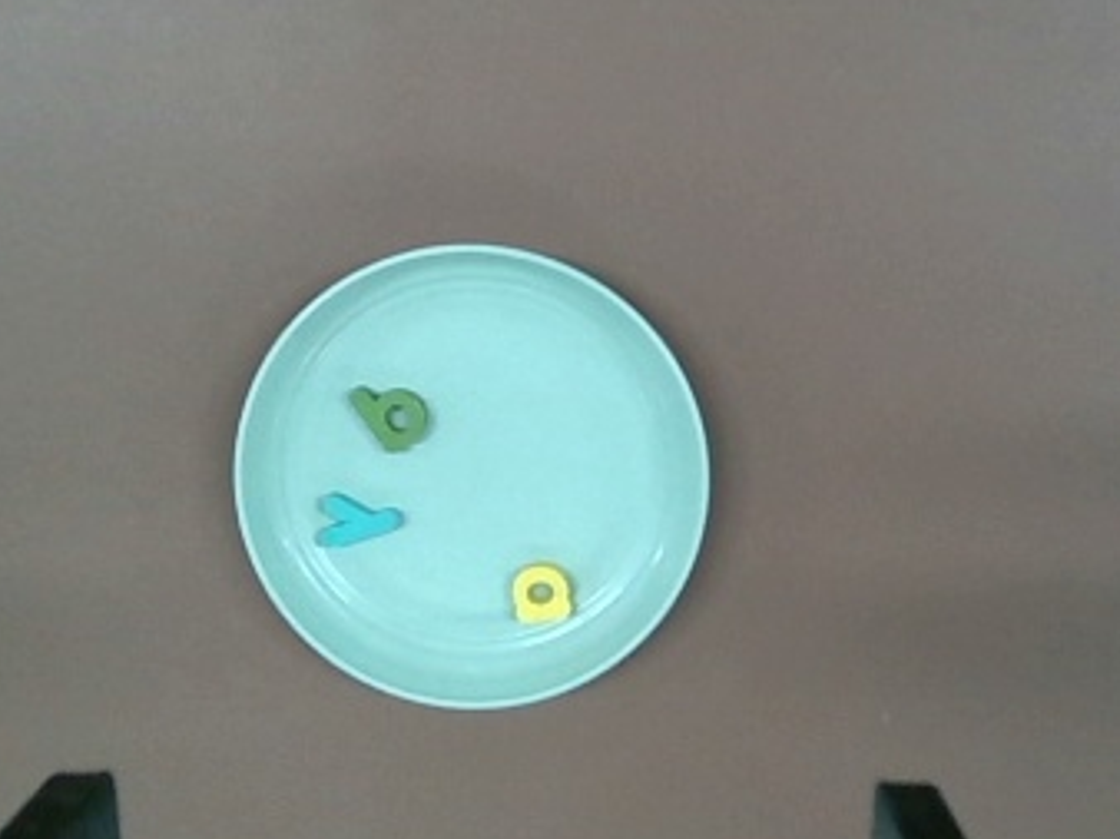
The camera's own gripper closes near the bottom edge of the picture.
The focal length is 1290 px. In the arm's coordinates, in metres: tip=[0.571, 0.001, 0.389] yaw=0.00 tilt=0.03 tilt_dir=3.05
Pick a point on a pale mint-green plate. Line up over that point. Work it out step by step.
Pale mint-green plate: at (564, 452)
Where the gripper would land: (584, 381)
Error right in the image ≈ -0.009 m
Error up in the image ≈ -0.031 m
Image right, in the arm's axes = (cos(yaw), sin(yaw)) = (cos(0.00), sin(0.00)) = (1.000, 0.000)
Image up, in the arm's axes = (-sin(yaw), cos(yaw)) = (0.000, 1.000)
Move = error right × image right + error up × image up = -0.009 × (1.000, 0.000) + (-0.031) × (0.000, 1.000) = (-0.009, -0.031) m
Target = tip + move = (0.571, 0.001) + (-0.009, -0.031) = (0.562, -0.030) m
Distance to move = √((-0.009)² + (-0.031)²) = 0.032 m
Lined up already (within 0.02 m)? 0.032 ≥ 0.02, so no
